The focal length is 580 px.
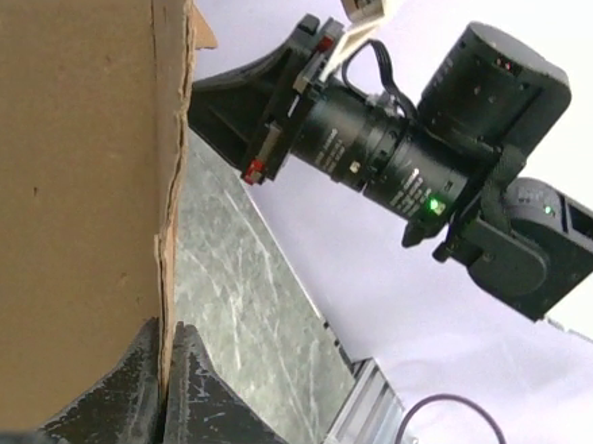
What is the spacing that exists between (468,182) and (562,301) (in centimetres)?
9.2

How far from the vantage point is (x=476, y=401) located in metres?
0.816

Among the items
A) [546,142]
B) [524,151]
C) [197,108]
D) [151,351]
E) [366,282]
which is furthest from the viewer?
[366,282]

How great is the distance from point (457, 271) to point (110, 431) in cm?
72.5

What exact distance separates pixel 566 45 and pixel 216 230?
1.322 ft

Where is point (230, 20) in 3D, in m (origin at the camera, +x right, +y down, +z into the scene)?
(-0.087, -0.257, 0.761)

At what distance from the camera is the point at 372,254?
31.47 inches

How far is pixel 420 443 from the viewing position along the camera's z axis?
2.852 ft

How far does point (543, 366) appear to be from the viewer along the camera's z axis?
0.763 meters

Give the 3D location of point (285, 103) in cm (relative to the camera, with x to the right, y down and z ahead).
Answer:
(-0.8, -7.4, 37.4)

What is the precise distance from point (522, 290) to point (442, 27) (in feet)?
1.274

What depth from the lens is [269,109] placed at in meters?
0.378

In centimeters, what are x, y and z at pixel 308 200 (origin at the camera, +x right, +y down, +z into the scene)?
(1.3, -2.8, 80.6)

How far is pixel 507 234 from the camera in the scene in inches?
14.52

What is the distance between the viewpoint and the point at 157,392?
96mm

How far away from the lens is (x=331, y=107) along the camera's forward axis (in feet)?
1.227

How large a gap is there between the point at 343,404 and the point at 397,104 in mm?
478

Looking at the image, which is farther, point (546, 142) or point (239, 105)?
point (546, 142)

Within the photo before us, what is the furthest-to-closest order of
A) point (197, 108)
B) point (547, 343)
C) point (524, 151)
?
point (547, 343) > point (197, 108) > point (524, 151)

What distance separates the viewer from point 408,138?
0.378 m

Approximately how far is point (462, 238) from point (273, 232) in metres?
0.485

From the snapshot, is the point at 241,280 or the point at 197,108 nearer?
the point at 197,108

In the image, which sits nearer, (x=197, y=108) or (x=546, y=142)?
(x=197, y=108)
